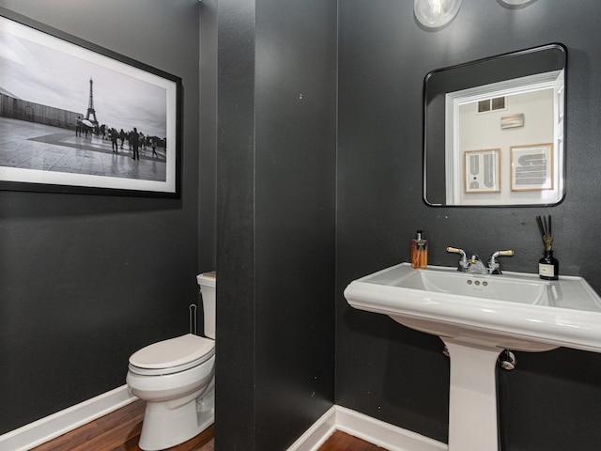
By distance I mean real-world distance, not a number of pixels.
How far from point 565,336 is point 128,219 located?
6.86ft

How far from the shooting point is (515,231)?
4.45 ft

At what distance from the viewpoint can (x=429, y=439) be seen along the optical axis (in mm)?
1525

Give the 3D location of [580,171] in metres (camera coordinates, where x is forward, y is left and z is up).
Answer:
(1.25, -1.04, 0.20)

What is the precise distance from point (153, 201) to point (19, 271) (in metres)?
0.77

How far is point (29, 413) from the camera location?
1.64m

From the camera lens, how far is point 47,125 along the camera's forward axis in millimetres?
1670

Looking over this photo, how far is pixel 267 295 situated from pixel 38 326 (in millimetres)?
1238

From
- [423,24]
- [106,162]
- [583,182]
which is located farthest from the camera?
[106,162]

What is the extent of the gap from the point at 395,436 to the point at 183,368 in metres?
1.06

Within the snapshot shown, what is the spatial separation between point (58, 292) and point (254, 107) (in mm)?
1422

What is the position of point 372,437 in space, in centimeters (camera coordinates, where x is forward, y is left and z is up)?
(167, -36, -105)

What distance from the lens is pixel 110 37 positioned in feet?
6.23

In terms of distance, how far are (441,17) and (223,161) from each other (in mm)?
1142

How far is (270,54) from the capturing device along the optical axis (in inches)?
52.1

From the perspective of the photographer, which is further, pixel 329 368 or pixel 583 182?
pixel 329 368

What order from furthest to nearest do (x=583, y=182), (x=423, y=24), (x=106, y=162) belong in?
(x=106, y=162)
(x=423, y=24)
(x=583, y=182)

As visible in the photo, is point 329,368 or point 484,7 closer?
point 484,7

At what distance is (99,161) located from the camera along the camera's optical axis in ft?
6.12

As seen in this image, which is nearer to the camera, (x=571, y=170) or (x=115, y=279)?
(x=571, y=170)

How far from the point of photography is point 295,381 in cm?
150

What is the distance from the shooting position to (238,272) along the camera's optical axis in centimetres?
133

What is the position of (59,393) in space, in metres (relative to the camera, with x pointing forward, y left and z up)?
(1.74, 1.25, -0.87)
